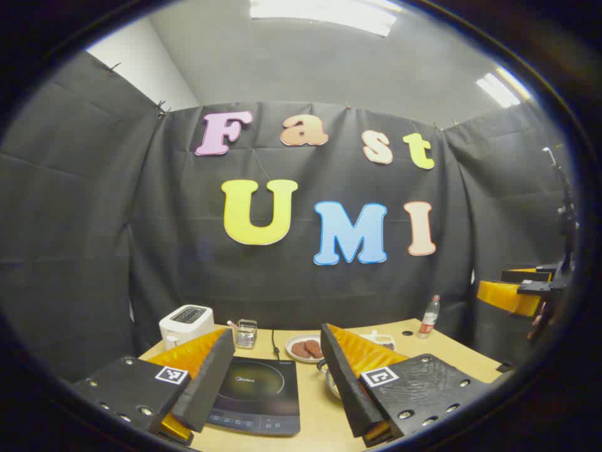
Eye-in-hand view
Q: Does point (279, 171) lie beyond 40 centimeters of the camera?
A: Yes
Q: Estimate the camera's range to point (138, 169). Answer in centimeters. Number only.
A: 84.4
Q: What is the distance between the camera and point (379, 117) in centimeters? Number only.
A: 105.5
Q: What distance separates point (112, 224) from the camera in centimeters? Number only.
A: 64.9
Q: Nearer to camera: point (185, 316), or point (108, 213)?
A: point (185, 316)
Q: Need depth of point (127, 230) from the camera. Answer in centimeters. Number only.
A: 77.6
